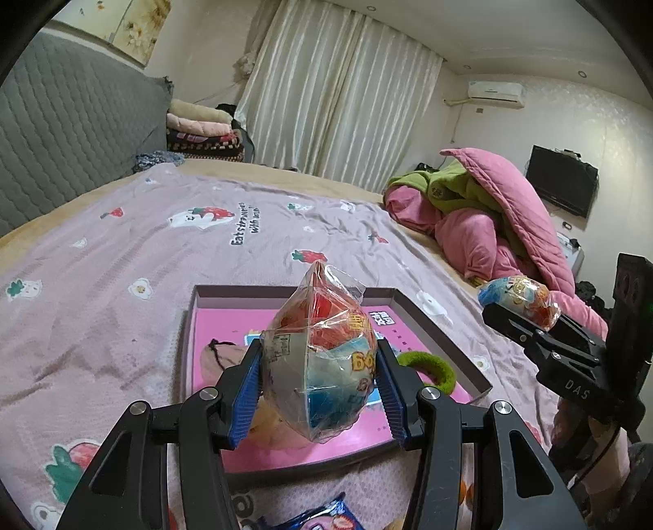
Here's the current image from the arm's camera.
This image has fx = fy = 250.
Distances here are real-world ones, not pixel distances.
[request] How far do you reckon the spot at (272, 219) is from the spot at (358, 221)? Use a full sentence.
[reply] The real-world distance between the spot at (272, 219) and the spot at (358, 221) is approximately 0.306 m.
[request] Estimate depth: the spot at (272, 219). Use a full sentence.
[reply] In this image, the depth of the spot at (272, 219) is roughly 0.612 m.
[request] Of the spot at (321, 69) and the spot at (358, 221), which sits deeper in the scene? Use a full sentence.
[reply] Given the spot at (321, 69) and the spot at (358, 221), the farther one from the lens is the spot at (321, 69).
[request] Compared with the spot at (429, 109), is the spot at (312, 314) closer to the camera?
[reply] yes
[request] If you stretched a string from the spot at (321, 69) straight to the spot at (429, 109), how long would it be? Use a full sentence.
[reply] distance from the spot at (321, 69) to the spot at (429, 109) is roughly 1.526 m
